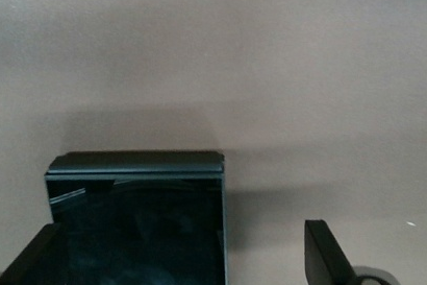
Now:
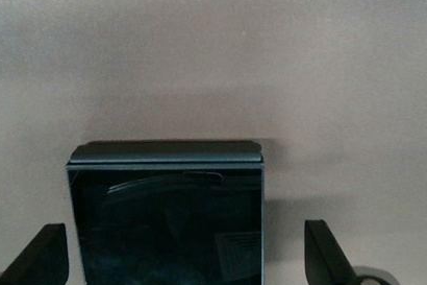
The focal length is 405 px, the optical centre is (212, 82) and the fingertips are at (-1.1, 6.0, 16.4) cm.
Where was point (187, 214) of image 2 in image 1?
[156, 218]
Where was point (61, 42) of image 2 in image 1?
[50, 44]
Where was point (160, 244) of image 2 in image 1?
[132, 246]
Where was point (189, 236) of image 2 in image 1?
[157, 238]
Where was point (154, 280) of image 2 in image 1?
[127, 279]
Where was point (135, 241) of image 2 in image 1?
[109, 244]
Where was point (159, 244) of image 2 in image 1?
[131, 246]
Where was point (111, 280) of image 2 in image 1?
[88, 279]
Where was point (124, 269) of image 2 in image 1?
[99, 270]
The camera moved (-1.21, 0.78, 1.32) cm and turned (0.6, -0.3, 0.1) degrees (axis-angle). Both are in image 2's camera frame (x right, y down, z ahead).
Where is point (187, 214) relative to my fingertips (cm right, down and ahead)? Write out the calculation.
Match in image 1: (156, 218)
Lens distortion: small
With the camera's turn undone = (156, 218) rotated by (-0.6, 0.3, -0.1) degrees = (158, 223)
Shift in x = 158 - 187 = -29 px
Pixels from centre = 158 - 212 = -54 px
Depth = (focal length · move right - pixels from centre · move ahead) / shift = (405 · (-1.21) - (-54) · 1.32) / (-29) = (-490.05 - (-71.28)) / (-29) = -418.77 / (-29) = 14.4 cm
Right of the camera = (x - centre x) · depth / focal length = (187 - 212) · 14.4 / 405 = -0.9 cm
Down from the camera = (y - centre y) · depth / focal length = (214 - 82) · 14.4 / 405 = 4.7 cm
From the fingertips = (right, down, depth) - fingertips = (-0.9, 4.7, 14.4) - (-1.1, 6.0, 16.4) = (0.2, -1.3, -2.0) cm
Would the fingertips close on that exact spot? maybe
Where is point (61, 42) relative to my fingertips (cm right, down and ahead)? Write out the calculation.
Match in image 1: (50, 44)
Lens distortion: small
With the camera's turn undone = (50, 44) rotated by (-0.6, 0.3, -0.1) degrees = (53, 49)
Shift in x = 53 - 61 = -8 px, too small to triangulate
Depth ≈ 14.8 cm
Right of the camera = (x - centre x) · depth / focal length = (61 - 212) · 14.8 / 405 = -5.5 cm
Down from the camera = (y - centre y) · depth / focal length = (42 - 82) · 14.8 / 405 = -1.5 cm
From the fingertips = (right, down, depth) - fingertips = (-5.5, -1.5, 14.8) - (-1.1, 6.0, 16.4) = (-4.4, -7.5, -1.6) cm
Would the fingertips close on that exact spot? no
